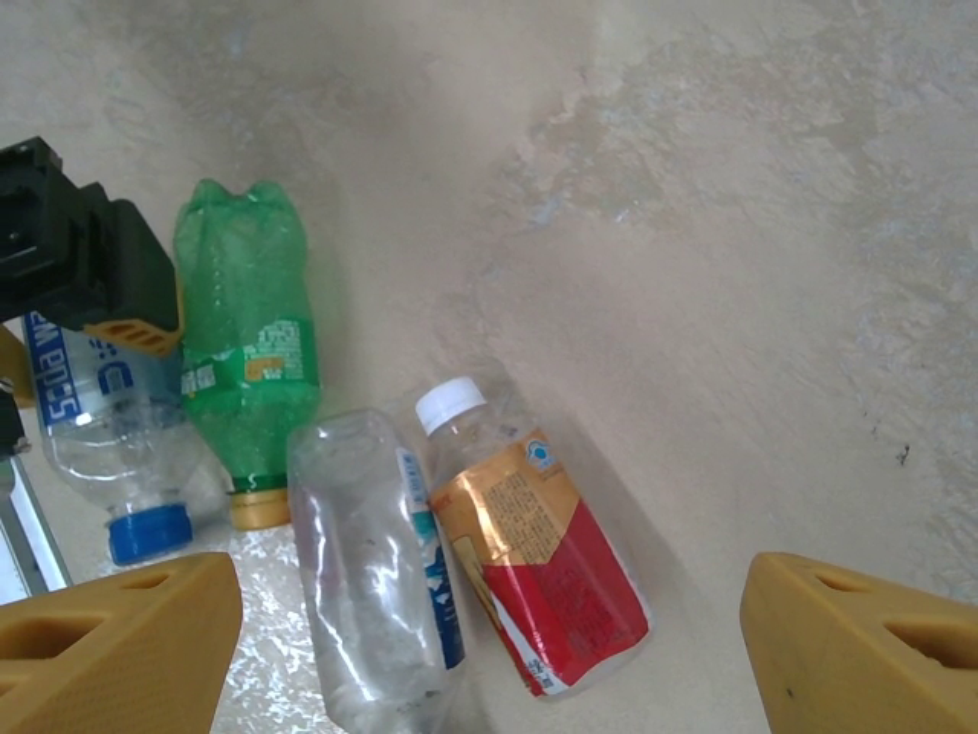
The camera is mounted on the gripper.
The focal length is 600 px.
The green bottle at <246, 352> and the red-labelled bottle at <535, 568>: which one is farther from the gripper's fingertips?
The green bottle.
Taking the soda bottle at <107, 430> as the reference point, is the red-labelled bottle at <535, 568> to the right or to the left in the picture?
Right.
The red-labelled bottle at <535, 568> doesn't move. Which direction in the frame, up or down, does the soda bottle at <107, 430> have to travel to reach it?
Down.
